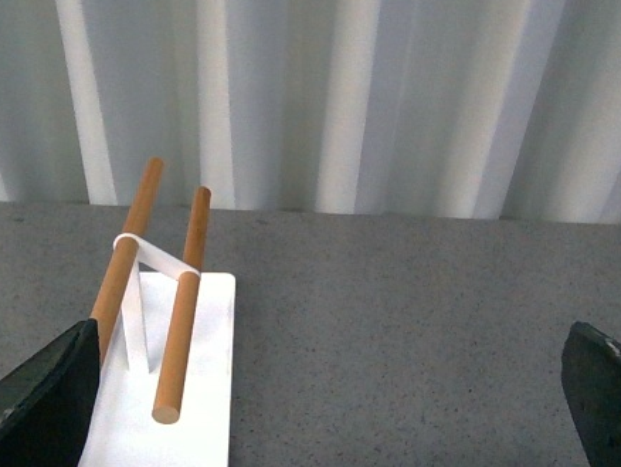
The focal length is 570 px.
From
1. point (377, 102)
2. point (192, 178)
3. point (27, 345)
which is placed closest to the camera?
point (27, 345)

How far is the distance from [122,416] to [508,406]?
0.302 meters

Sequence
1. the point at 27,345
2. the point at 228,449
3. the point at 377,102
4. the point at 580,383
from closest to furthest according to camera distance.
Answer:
the point at 580,383 < the point at 228,449 < the point at 27,345 < the point at 377,102

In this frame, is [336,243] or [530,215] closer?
[336,243]

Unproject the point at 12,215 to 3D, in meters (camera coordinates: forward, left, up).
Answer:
(0.654, 0.357, 0.022)

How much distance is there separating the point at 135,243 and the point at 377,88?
1.143 feet

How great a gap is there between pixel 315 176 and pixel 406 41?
0.190m

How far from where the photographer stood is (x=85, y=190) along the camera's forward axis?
698 millimetres

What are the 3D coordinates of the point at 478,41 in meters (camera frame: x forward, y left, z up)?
(0.616, -0.180, 0.206)

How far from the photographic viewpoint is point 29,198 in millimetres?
699

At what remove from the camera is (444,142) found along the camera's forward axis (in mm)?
687

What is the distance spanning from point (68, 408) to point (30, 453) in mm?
11

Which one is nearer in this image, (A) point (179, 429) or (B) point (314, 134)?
(A) point (179, 429)

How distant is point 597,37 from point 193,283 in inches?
20.56

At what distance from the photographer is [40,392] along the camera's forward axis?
7.6 centimetres

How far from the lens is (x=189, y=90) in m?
0.630

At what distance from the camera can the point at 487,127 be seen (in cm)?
65.0

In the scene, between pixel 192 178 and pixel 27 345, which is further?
pixel 192 178

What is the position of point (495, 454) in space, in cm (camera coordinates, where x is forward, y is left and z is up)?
(42.3, -13.5, -16.1)

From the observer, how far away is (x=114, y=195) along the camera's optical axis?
67.2cm

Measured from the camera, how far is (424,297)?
0.579 metres

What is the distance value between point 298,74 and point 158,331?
320 mm

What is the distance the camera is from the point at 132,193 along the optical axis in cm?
68.6
